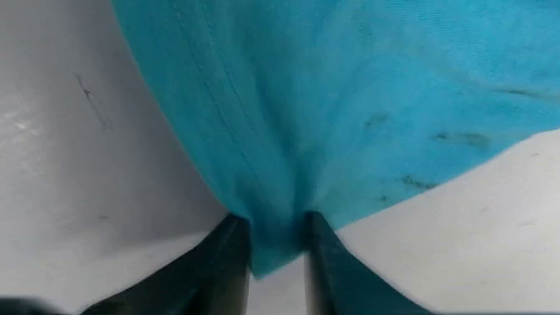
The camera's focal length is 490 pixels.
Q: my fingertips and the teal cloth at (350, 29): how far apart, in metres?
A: About 0.060 m.
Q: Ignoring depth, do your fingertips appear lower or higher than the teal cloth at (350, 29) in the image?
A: Lower.
